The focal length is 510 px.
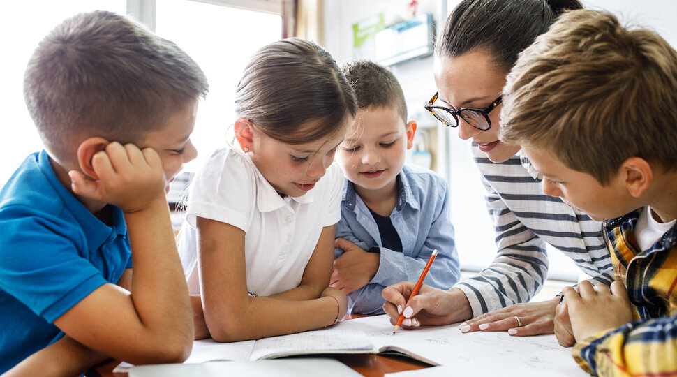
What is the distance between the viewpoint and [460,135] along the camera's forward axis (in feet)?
3.54

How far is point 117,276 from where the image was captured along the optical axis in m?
0.91

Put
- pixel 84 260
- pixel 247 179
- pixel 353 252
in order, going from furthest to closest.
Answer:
pixel 353 252
pixel 247 179
pixel 84 260

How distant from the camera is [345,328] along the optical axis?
3.02 ft

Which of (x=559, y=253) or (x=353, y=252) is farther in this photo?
(x=559, y=253)

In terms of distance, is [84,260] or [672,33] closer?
[84,260]

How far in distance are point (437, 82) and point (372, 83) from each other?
0.93ft

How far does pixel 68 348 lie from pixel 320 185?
24.8 inches

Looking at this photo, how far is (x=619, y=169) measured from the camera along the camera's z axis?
68cm

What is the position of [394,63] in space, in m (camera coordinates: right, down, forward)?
(0.31, -0.68, 2.76)

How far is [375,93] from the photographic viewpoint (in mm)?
1309

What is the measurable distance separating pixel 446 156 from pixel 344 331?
173 centimetres

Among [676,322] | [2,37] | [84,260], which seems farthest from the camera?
[2,37]

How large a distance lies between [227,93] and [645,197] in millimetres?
2546

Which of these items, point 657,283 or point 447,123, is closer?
point 657,283

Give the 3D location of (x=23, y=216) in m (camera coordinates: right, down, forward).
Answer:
(-0.43, 0.04, 0.69)

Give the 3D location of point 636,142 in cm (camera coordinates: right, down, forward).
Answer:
(38, -6, 66)

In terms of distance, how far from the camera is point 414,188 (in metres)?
1.41

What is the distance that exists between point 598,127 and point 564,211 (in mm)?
482

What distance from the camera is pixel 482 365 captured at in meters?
0.64

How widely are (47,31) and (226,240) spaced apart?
1.40 feet

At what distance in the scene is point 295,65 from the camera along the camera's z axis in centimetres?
100

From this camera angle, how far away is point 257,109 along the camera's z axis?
3.26 ft
